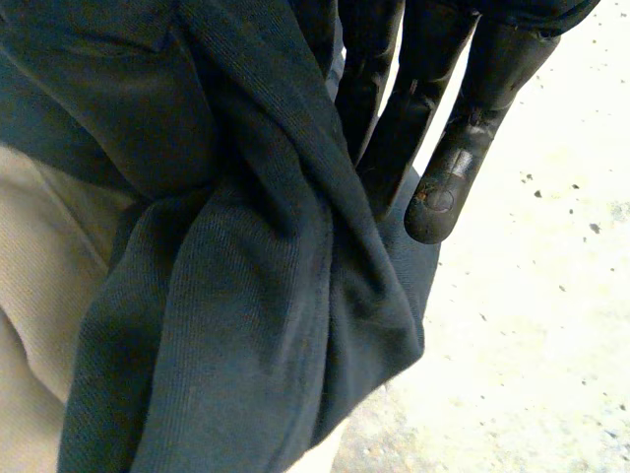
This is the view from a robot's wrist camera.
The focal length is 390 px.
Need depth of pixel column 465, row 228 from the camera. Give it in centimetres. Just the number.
49.7
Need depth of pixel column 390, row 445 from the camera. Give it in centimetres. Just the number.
57.5
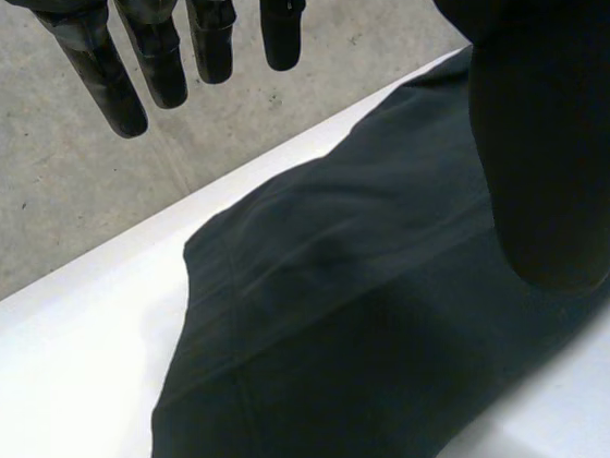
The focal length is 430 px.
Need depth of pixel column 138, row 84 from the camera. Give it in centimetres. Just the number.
63.1
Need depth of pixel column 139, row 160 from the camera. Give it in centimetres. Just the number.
65.0
